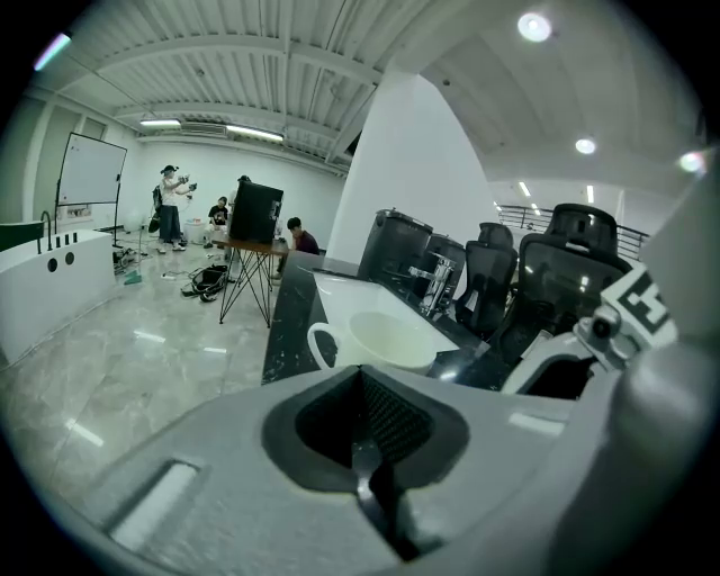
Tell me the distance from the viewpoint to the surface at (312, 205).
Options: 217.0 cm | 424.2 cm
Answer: 424.2 cm
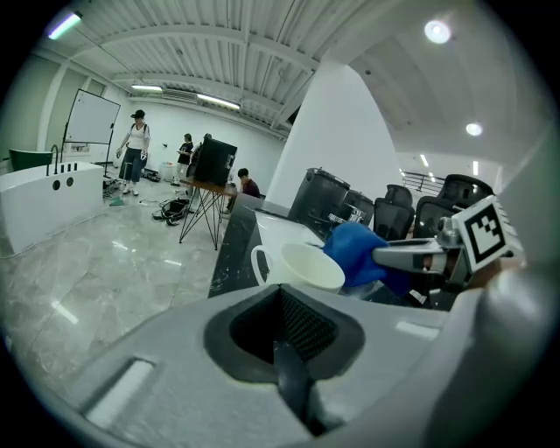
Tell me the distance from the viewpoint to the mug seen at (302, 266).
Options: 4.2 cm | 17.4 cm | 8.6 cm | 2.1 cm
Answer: 17.4 cm
